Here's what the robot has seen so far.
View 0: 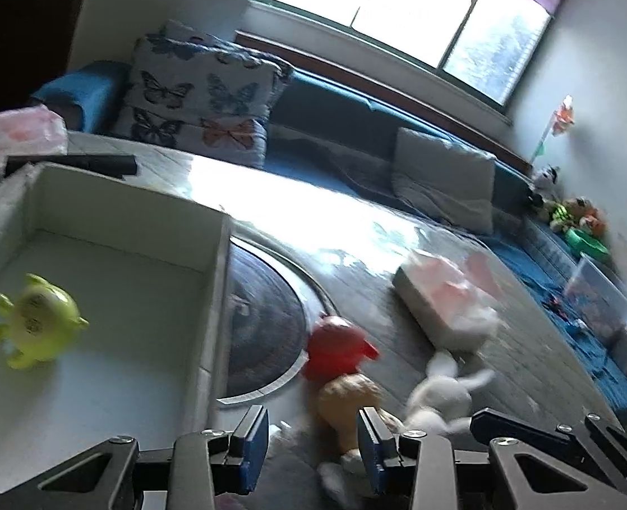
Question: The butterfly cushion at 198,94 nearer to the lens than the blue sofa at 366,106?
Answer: Yep

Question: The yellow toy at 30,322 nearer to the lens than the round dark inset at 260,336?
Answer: Yep

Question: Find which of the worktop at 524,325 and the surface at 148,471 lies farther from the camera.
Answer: The worktop at 524,325

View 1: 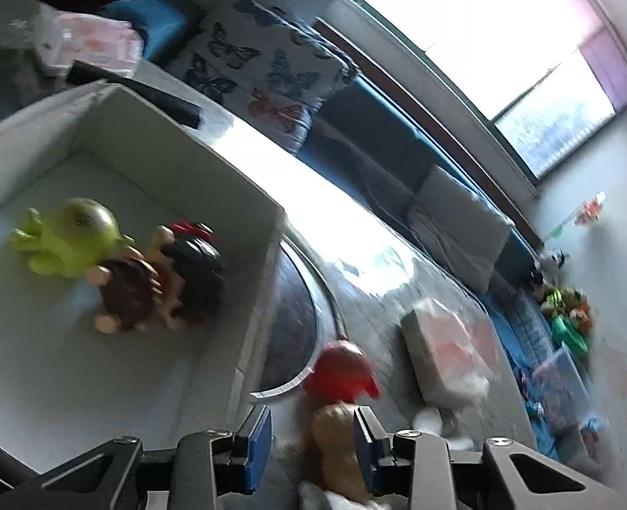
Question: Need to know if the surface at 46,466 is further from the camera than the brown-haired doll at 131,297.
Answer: Nope

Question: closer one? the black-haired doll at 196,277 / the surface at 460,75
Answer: The black-haired doll at 196,277

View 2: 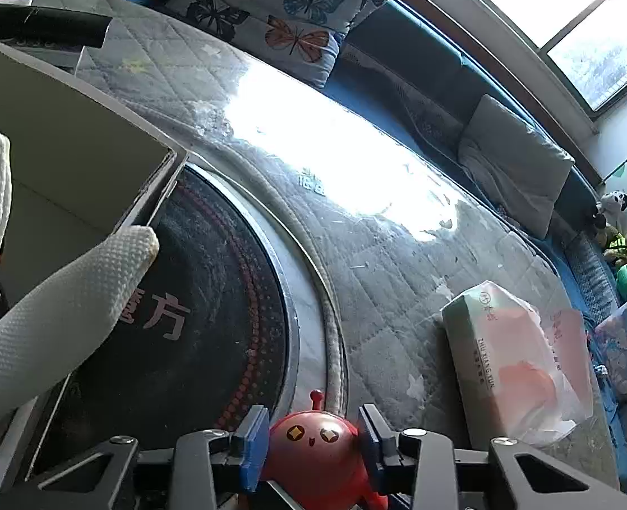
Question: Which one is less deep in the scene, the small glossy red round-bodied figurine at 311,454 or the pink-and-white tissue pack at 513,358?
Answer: The small glossy red round-bodied figurine

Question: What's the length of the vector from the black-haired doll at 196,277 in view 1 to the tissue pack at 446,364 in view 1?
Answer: Roughly 0.291 m

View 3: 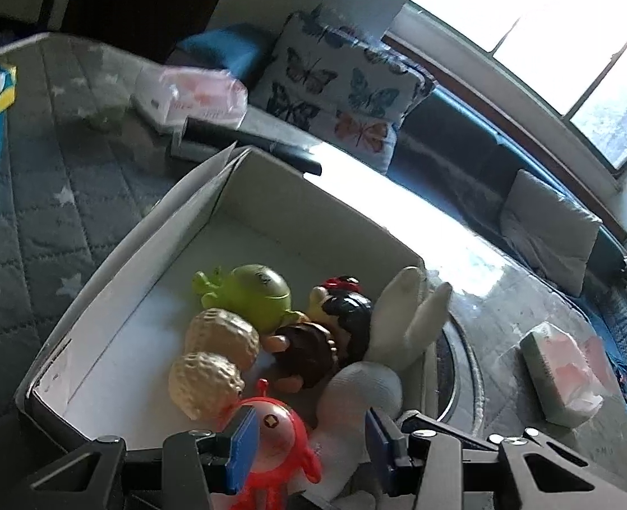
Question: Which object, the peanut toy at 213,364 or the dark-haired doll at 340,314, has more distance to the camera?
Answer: The dark-haired doll

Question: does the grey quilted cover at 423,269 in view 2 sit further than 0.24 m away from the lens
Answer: Yep

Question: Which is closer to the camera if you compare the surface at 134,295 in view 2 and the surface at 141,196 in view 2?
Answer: The surface at 141,196 in view 2

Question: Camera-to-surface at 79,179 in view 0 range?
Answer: Roughly 0.319 m

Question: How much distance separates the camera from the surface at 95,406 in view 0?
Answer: Roughly 0.220 m

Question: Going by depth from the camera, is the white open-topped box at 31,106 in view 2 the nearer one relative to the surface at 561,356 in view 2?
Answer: Yep

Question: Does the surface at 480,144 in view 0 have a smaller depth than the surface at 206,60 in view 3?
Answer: Nope

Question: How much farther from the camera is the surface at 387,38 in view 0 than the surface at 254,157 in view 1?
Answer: 1.967 m

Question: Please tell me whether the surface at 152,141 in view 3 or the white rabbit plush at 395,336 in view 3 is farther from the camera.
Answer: The surface at 152,141 in view 3

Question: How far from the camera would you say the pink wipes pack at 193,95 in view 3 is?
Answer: Roughly 0.423 m

